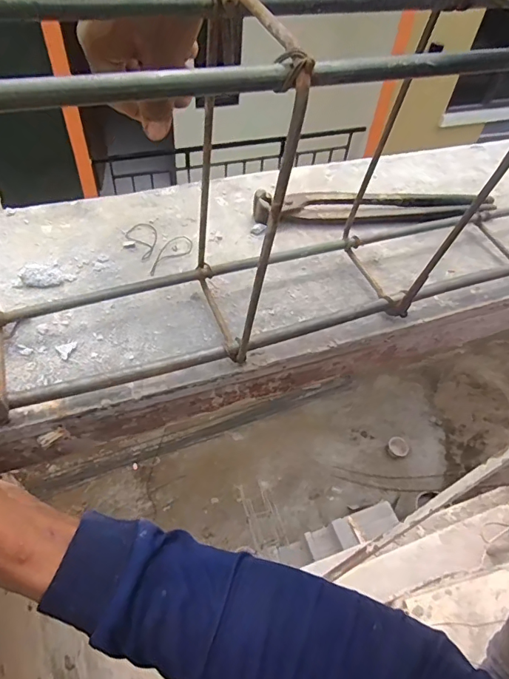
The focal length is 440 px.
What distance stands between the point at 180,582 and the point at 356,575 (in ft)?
7.941

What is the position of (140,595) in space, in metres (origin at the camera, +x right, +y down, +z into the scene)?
(-0.061, 0.137, 0.238)

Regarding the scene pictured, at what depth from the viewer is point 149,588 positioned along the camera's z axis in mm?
242

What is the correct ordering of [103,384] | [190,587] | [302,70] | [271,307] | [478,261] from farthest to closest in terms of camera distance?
[478,261] > [271,307] > [103,384] > [190,587] > [302,70]

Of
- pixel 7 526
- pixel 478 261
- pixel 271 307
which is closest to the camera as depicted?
pixel 7 526

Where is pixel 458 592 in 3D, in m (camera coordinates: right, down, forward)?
(0.578, 0.716, 1.259)

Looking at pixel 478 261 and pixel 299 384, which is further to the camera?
pixel 478 261

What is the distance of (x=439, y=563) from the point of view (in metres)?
2.459

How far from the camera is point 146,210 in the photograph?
42.1 centimetres

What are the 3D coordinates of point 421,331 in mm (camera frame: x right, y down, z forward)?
(137, -6, 366)

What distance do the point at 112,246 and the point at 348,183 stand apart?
10.24 inches

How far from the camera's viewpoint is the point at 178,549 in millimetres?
265

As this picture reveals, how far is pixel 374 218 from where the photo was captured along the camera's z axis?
0.430m

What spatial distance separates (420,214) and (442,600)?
4.058 ft

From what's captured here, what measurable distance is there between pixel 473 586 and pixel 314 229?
1299mm

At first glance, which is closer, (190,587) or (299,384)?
(190,587)

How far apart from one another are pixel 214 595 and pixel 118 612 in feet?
0.172

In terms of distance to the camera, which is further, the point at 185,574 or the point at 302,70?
the point at 185,574

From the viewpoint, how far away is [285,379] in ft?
1.131

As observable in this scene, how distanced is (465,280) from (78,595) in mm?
345

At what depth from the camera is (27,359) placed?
0.303 metres

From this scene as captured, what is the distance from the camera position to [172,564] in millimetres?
255

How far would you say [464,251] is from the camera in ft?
1.360
